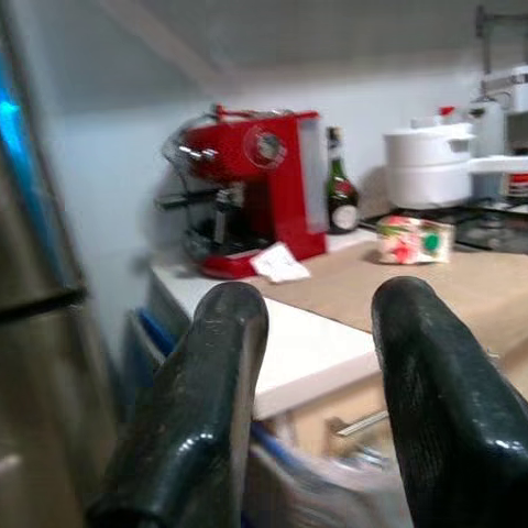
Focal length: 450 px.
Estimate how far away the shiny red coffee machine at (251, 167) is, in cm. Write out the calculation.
Real size: about 25.0 cm
Edges: (245, 111), (262, 249)
Size in pixels = sqrt((262 - 245)^2 + (249 - 111)^2) = 139 px
Distance from the camera = focal length * real size / size in pixels = 450 * 25.0 / 139 = 80.9 cm
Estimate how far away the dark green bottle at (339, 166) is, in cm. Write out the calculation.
Real size: about 22.4 cm
Edges: (336, 128), (346, 232)
Size in pixels = sqrt((346 - 336)^2 + (232 - 128)^2) = 104 px
Distance from the camera = focal length * real size / size in pixels = 450 * 22.4 / 104 = 96.9 cm
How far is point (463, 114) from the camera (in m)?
1.10
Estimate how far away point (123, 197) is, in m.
0.88
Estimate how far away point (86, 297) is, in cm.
35.5
